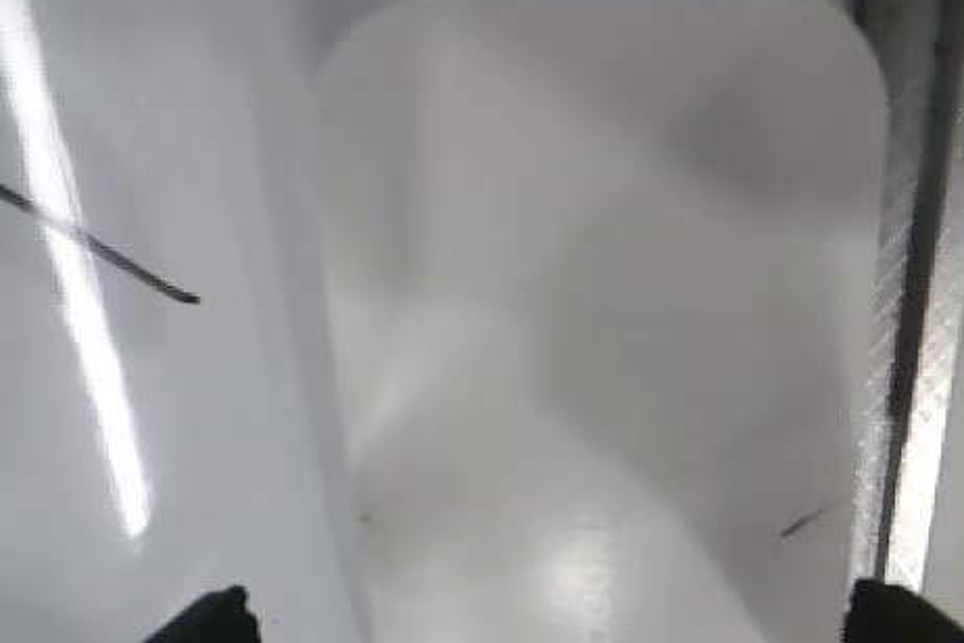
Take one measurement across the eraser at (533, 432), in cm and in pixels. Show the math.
Actual span ≈ 6.2 cm
Edges: (341, 432), (862, 432)
Span in the image = 862 − 341 = 521 px
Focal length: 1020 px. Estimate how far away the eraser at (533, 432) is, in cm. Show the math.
Distance from the camera = focal length × actual span / span in the image = 1020 × 6.2 / 521 = 12.1 cm
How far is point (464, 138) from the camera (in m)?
0.111
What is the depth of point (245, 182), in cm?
14.3
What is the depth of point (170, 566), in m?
0.177
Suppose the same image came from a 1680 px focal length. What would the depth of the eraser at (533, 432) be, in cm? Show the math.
Distance from the camera = focal length × actual span / span in the image = 1680 × 6.2 / 521 = 20.0 cm
